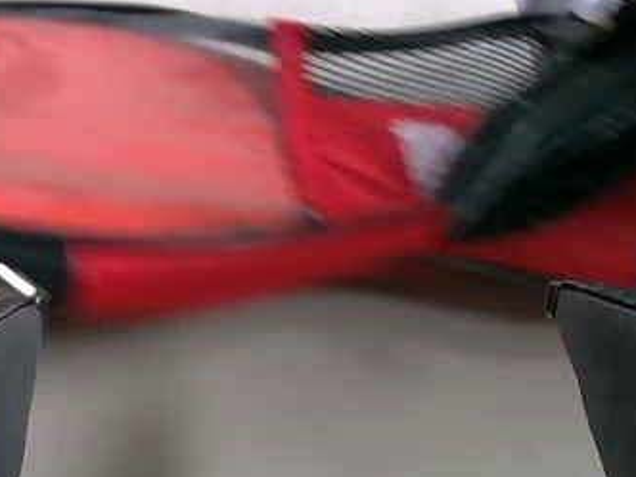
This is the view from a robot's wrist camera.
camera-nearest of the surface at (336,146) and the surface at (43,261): The surface at (43,261)
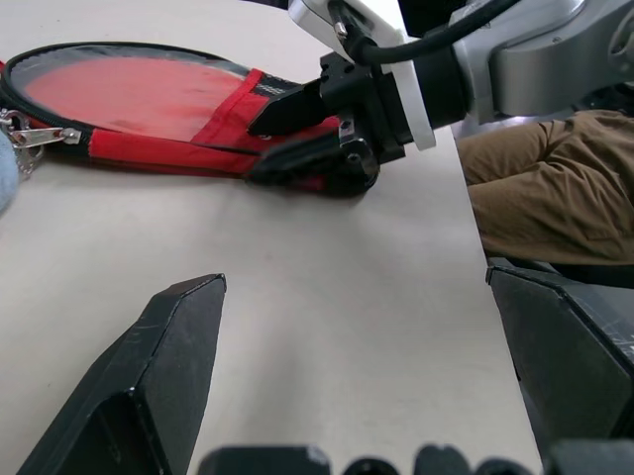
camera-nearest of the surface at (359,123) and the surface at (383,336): The surface at (383,336)
